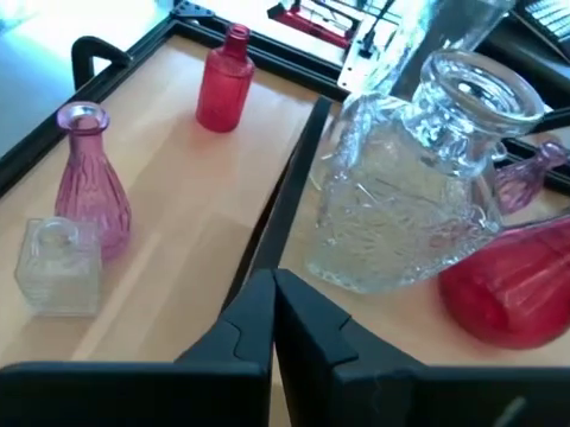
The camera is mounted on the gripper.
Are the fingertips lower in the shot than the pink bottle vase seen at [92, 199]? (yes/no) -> yes
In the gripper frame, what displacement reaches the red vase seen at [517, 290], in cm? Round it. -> 14 cm to the right, 5 cm down, 8 cm forward
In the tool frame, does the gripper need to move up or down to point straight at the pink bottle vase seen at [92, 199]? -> down
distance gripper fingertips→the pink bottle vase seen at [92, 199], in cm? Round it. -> about 24 cm
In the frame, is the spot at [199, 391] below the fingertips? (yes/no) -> yes
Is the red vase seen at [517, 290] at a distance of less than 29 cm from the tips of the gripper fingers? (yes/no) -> yes
